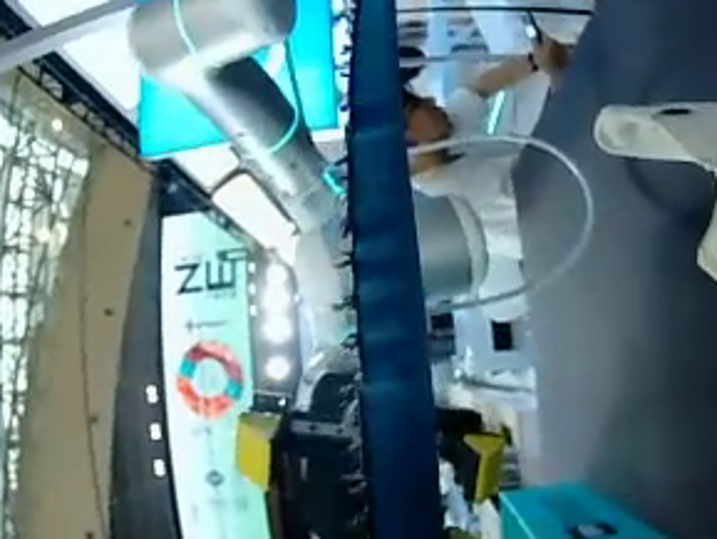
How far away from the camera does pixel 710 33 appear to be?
330mm

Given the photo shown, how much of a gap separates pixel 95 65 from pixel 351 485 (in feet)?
13.14

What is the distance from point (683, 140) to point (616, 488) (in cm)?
58.9

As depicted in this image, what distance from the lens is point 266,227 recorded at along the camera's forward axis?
20.363ft

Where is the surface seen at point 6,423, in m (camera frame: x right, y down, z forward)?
(-3.724, 1.427, 4.387)

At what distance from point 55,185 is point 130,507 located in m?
3.85

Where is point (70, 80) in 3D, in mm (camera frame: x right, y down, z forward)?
(-2862, -1892, 4377)

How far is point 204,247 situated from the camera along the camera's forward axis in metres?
6.69

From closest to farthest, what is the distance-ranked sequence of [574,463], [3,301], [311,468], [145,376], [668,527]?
[311,468], [668,527], [574,463], [3,301], [145,376]

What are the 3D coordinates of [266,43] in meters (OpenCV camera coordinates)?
(-0.103, -0.241, 0.519)

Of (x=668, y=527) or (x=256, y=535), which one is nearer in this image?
(x=668, y=527)

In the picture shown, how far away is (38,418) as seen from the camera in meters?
4.72

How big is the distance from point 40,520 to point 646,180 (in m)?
6.05

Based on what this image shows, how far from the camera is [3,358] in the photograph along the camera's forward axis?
4473 mm

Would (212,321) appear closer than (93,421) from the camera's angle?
No

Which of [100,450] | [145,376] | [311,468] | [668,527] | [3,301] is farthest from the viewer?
[145,376]

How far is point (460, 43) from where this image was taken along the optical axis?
266.0cm

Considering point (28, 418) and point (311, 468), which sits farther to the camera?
point (28, 418)

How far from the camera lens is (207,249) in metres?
6.68

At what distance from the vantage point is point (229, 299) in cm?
664.4

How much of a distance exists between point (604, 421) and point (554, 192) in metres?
0.38

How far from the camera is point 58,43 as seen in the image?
1971mm

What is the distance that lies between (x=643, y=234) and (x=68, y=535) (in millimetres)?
6130
